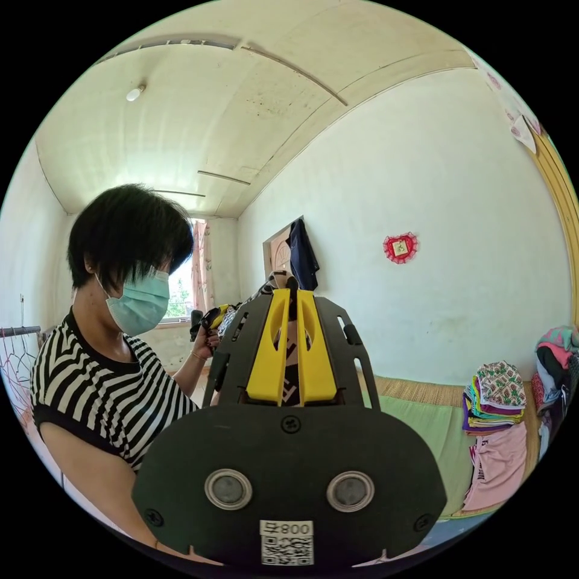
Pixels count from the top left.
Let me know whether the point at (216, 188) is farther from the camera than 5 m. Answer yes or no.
no

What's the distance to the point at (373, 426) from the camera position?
0.04 m

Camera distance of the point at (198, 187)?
2.80 m

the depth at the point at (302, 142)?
2.09 m

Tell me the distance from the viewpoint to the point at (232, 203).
3.70 m

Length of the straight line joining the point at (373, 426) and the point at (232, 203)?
4.52 m

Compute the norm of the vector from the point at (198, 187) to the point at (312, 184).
2.36 m

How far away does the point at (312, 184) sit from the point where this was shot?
2.17 m

